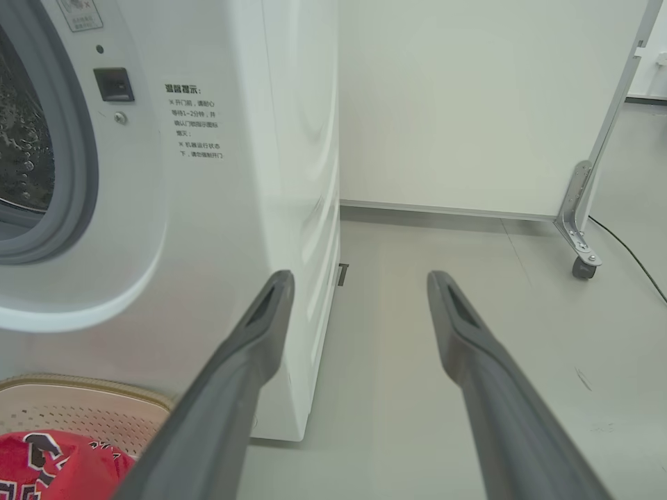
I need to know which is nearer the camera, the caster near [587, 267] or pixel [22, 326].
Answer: Pixel [22, 326]
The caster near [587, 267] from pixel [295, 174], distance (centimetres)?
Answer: About 74.4 cm
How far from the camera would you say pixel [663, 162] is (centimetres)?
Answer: About 145.0 cm
